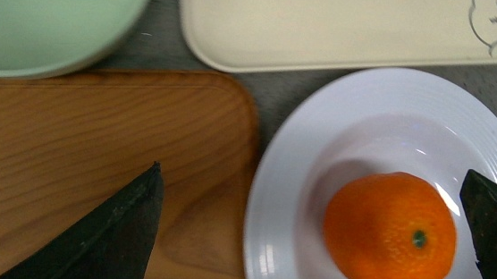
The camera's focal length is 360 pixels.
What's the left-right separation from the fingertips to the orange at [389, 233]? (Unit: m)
0.047 meters to the right
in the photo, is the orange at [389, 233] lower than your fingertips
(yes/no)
Yes
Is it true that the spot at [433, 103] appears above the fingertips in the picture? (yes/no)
Yes
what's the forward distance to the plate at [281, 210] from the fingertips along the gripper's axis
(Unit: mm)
75 millimeters
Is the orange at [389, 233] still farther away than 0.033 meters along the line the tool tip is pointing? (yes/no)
Yes
